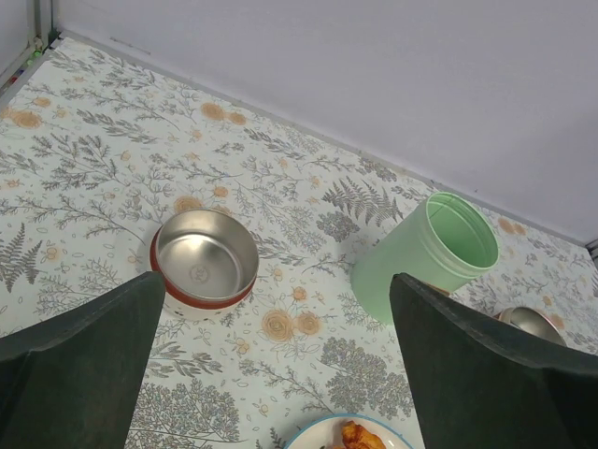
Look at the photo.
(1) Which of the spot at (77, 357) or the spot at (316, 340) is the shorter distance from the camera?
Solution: The spot at (77, 357)
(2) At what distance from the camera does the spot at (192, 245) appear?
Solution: ~46.3 cm
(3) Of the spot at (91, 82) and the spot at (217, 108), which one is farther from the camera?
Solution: The spot at (217, 108)
